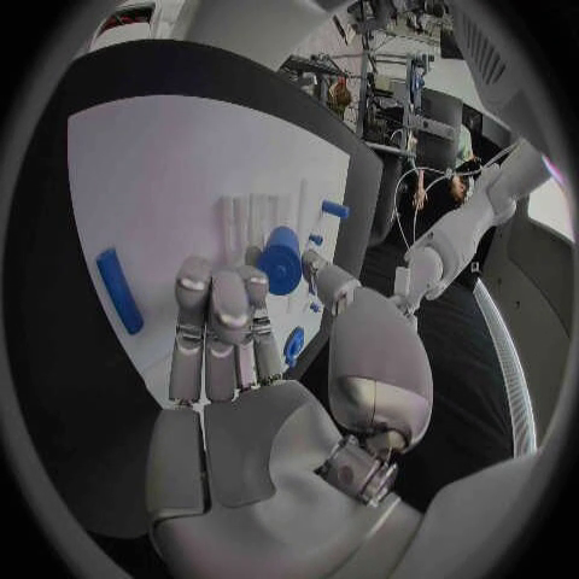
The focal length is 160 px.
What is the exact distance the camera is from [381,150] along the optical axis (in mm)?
882

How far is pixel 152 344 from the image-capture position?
0.113m

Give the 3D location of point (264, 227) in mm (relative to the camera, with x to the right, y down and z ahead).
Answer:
(-22, -54, 173)

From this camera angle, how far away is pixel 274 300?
0.784ft

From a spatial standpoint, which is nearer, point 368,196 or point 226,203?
point 226,203

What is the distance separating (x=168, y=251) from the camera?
0.105 metres

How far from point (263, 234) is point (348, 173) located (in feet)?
0.793

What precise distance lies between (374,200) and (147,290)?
0.696 metres

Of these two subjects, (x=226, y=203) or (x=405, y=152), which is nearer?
(x=226, y=203)

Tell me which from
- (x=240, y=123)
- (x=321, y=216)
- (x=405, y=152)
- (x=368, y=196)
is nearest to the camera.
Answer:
(x=240, y=123)

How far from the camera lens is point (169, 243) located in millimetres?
103

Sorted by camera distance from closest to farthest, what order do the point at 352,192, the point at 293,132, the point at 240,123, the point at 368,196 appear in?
the point at 240,123, the point at 293,132, the point at 352,192, the point at 368,196

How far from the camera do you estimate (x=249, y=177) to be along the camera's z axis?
13.7 centimetres

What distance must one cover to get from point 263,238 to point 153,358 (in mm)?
151

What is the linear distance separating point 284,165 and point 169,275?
14.6 cm

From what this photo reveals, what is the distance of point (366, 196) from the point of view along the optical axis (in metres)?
0.438

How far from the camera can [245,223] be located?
0.152 m

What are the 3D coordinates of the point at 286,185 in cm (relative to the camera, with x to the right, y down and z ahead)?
(0.2, -9.7, 17.6)

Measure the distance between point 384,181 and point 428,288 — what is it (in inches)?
44.55

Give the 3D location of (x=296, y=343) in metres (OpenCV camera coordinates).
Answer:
(0.023, 0.091, 0.329)

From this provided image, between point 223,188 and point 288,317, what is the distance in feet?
0.693

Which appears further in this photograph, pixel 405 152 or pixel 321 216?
pixel 405 152

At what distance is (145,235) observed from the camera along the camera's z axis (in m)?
0.087
